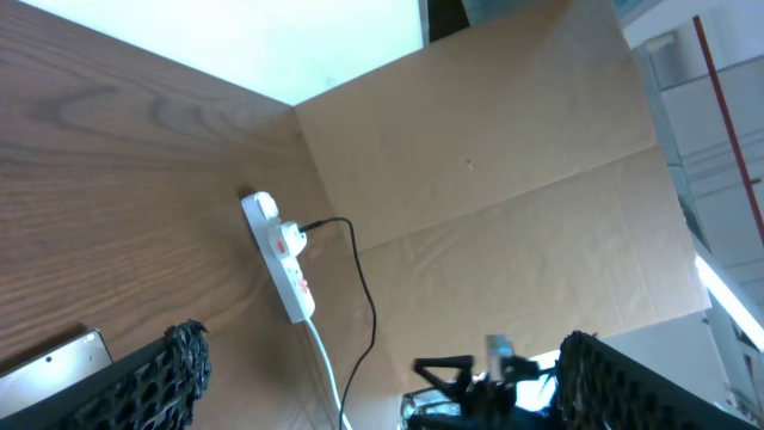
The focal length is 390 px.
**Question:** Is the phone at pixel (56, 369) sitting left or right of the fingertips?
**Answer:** left

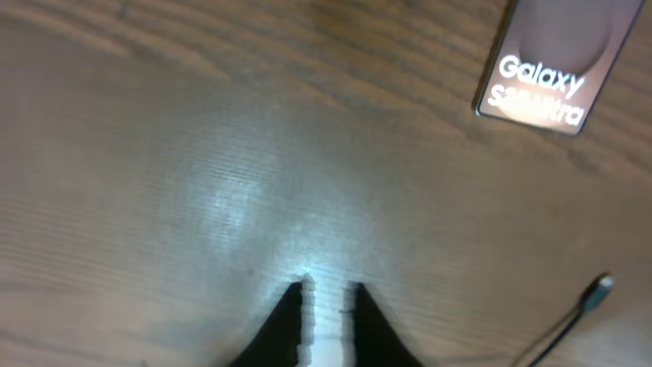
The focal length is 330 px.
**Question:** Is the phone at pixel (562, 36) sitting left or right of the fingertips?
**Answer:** right

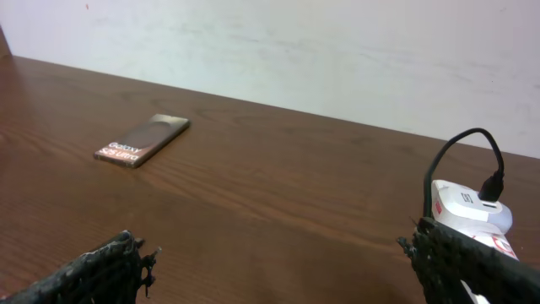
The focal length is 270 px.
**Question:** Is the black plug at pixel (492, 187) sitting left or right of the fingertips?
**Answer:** right

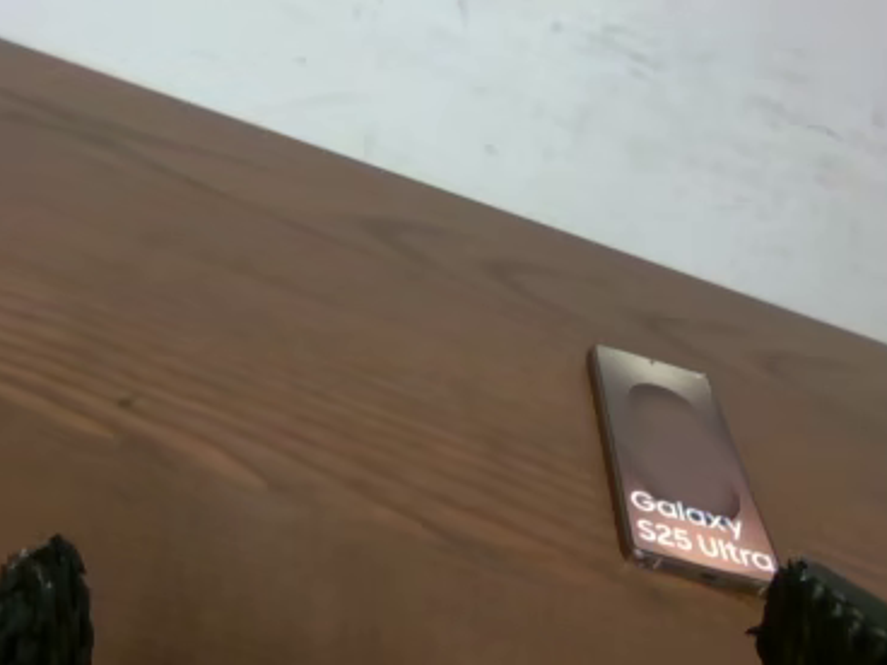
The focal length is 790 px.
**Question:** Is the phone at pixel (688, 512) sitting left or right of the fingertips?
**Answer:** right

